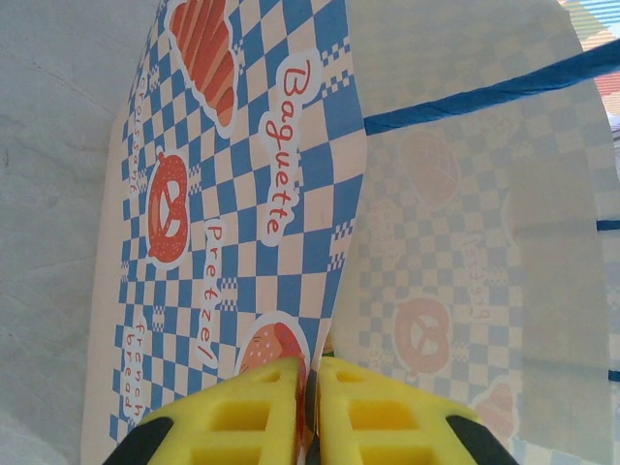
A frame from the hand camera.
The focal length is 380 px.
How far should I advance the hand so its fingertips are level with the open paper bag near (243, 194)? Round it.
around 5 centimeters

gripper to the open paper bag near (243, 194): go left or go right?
left

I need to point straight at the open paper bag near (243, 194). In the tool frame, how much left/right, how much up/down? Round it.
left 2 centimeters, up 3 centimeters

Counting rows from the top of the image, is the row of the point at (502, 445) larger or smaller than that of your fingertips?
larger

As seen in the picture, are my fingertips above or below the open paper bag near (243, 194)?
below

